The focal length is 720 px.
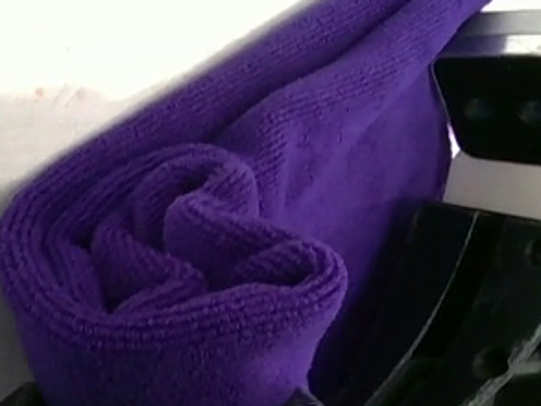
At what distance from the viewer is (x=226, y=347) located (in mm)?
110

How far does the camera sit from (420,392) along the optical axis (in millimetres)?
189

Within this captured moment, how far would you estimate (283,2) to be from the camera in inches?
7.39

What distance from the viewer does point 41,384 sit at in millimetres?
121

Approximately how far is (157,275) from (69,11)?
2.10 inches

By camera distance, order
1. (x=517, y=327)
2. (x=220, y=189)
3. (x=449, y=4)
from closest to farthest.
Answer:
(x=220, y=189), (x=517, y=327), (x=449, y=4)

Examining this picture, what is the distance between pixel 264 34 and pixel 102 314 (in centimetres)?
9.6

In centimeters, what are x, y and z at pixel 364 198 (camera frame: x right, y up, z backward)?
(2.7, 0.1, -21.2)

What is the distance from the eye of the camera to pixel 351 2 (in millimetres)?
197

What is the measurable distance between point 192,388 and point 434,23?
0.434 ft

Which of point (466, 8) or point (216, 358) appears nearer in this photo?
point (216, 358)

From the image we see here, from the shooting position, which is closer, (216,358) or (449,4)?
(216,358)

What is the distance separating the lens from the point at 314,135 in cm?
16.7

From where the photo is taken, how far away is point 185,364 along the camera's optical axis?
0.11 m

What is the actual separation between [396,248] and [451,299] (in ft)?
0.10

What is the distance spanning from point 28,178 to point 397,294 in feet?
0.39

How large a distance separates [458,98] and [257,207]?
0.344 ft

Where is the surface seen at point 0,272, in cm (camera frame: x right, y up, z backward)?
(-4.7, -1.2, -12.0)

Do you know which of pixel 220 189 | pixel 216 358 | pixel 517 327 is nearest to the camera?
pixel 216 358

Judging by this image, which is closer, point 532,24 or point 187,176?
point 187,176

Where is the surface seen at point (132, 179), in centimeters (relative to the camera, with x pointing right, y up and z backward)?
(-2.7, 0.4, -14.0)

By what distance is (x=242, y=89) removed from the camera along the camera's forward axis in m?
0.17

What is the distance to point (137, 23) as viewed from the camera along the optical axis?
0.15 metres
